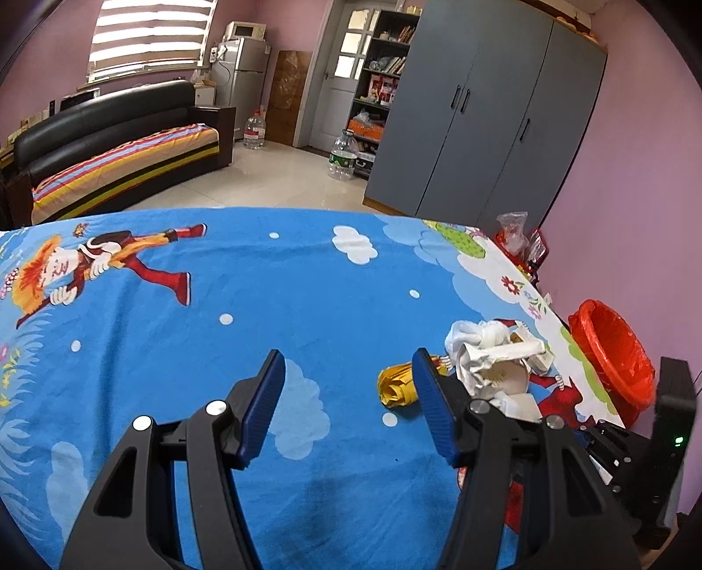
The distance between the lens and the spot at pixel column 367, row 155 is 2197mm.
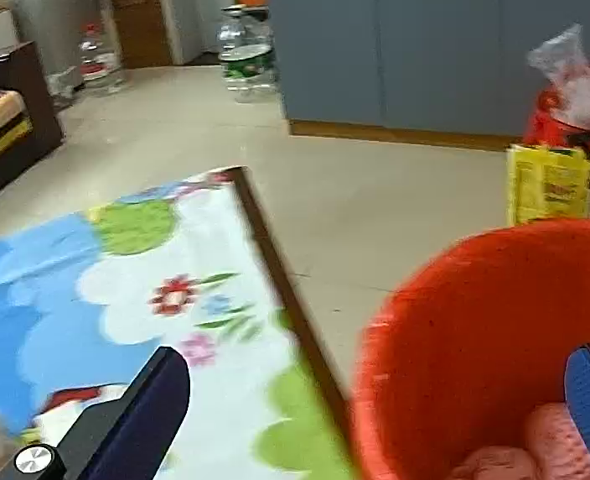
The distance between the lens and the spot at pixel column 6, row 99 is 2001mm.
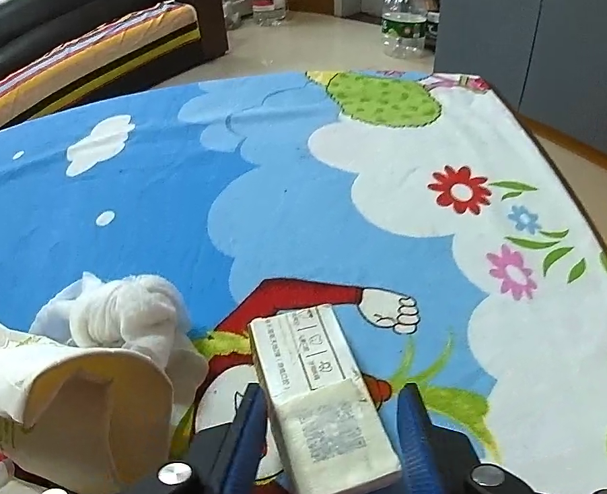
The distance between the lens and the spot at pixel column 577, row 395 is 126mm.
